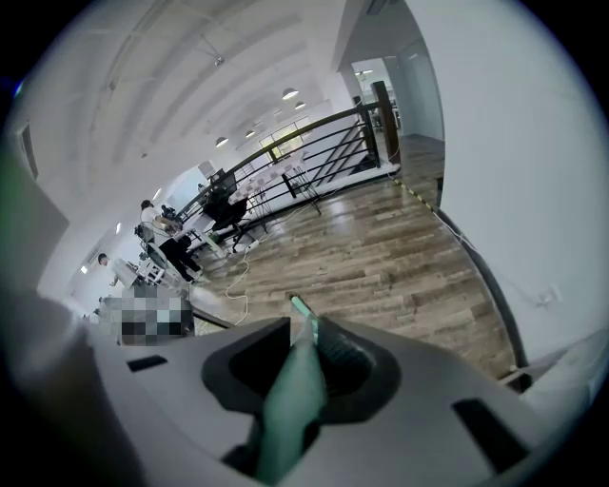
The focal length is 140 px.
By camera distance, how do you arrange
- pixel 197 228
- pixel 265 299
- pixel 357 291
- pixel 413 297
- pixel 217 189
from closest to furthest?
pixel 413 297, pixel 357 291, pixel 265 299, pixel 197 228, pixel 217 189

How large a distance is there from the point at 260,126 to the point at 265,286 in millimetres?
6804

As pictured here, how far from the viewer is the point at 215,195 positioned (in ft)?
6.524

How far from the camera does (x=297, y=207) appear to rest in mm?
2283

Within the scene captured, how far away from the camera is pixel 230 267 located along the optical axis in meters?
1.925

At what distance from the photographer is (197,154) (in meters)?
4.512

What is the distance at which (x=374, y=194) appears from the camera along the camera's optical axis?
5.517 feet

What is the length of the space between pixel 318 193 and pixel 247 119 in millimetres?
6115

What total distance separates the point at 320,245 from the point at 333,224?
338 mm

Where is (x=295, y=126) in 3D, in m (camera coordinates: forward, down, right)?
(5.063, -5.012, -0.439)

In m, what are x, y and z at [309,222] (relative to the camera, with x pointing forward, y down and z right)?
(1.847, -0.303, 0.050)

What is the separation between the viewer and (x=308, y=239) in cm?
161.9

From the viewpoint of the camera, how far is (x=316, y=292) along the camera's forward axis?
1.113 meters

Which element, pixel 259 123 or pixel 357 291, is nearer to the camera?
pixel 357 291

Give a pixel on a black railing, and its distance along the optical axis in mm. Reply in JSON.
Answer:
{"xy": [311, 141], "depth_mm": 1840}

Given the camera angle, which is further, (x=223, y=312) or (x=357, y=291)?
(x=223, y=312)

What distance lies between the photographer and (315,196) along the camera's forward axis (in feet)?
7.150

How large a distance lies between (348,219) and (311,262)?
2.142ft

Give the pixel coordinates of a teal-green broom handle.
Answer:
[296, 380]
